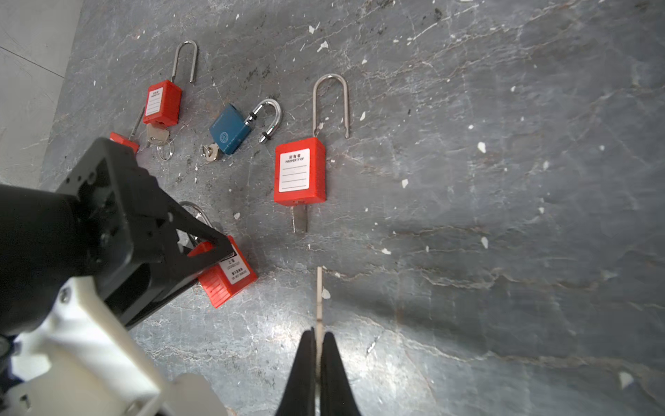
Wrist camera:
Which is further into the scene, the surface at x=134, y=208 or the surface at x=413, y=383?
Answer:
surface at x=413, y=383
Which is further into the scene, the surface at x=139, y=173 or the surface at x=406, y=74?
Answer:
surface at x=406, y=74
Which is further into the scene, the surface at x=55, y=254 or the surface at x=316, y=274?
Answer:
surface at x=316, y=274
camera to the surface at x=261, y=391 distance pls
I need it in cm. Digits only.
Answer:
18.8
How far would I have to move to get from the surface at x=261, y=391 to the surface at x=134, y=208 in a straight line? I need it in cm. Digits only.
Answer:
16.9
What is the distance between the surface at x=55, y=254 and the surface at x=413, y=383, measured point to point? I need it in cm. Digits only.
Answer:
19.4
